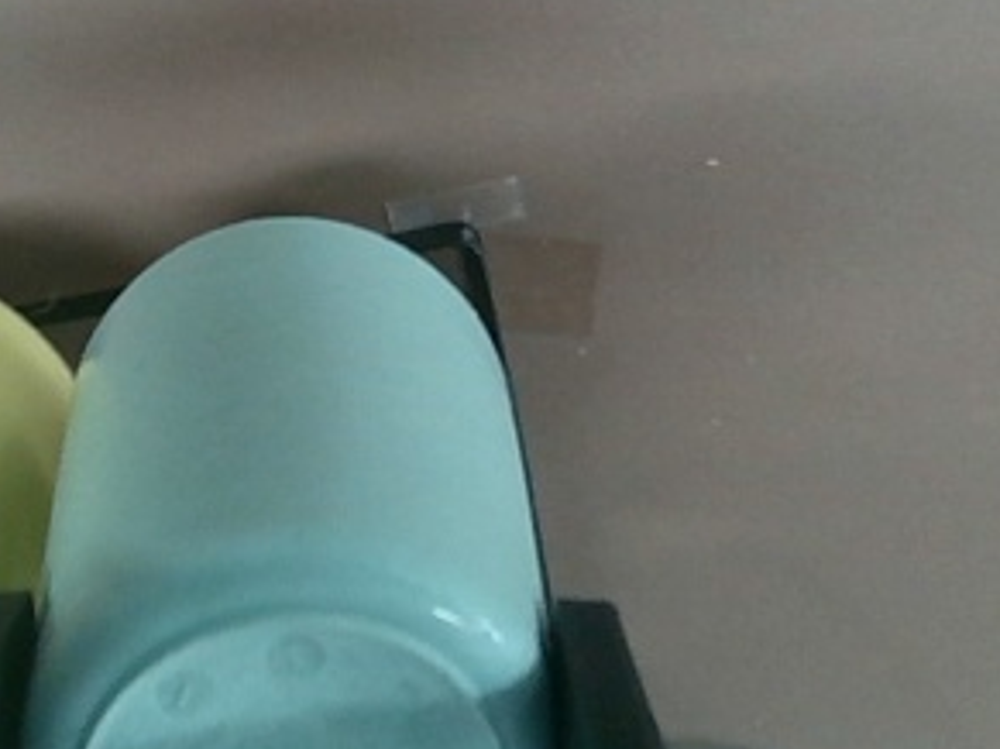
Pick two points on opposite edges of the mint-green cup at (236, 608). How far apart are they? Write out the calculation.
Physical size: about 5.5 cm
Edge pixels: (39, 608), (544, 608)
Size in pixels = 544 - 39 = 505 px
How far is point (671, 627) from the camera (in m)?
0.32
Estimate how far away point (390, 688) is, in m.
0.13
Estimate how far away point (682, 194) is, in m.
0.29
